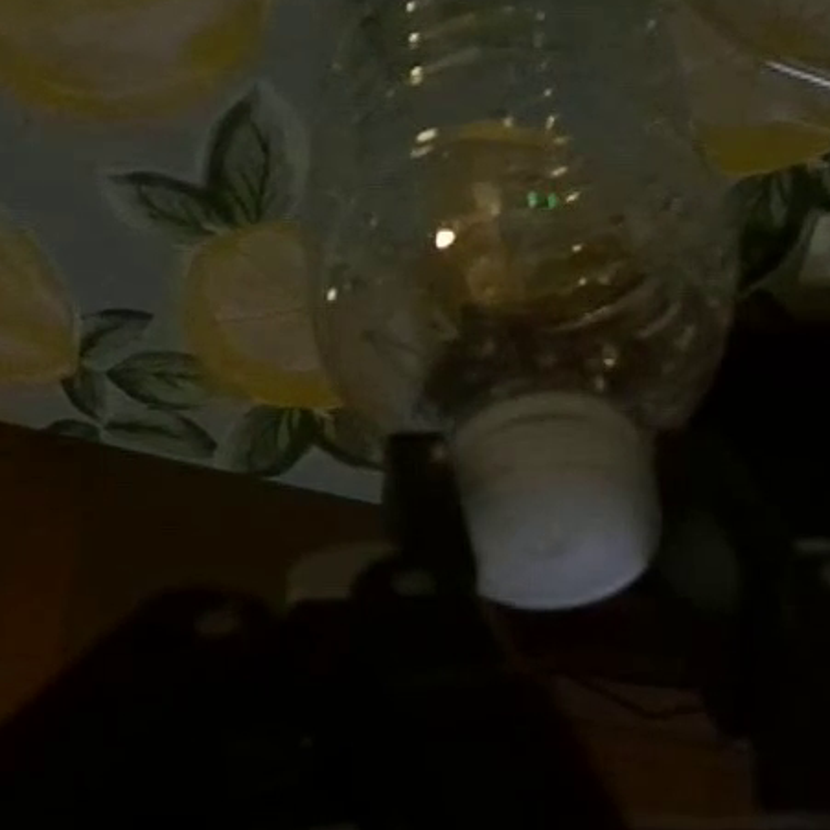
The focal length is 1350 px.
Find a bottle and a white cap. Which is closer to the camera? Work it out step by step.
Bottle: at (518, 212), depth ≈ 17.9 cm
White cap: at (551, 451), depth ≈ 15.9 cm
Comparison: 15.9 < 17.9
Closer: white cap
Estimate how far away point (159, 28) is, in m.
0.332
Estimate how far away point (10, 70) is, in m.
0.343
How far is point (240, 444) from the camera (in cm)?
43.9
